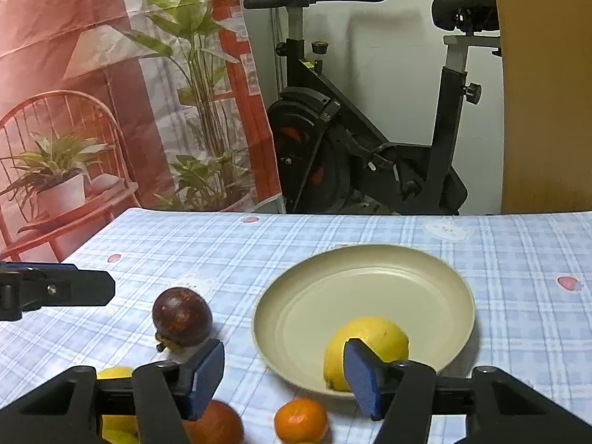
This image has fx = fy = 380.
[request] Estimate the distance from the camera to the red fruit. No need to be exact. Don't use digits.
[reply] nine inches
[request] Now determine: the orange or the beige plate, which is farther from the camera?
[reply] the beige plate
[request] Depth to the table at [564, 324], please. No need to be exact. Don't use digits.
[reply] eleven inches
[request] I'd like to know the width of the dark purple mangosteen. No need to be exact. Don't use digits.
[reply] two inches
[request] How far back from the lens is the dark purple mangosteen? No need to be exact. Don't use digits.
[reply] thirteen inches
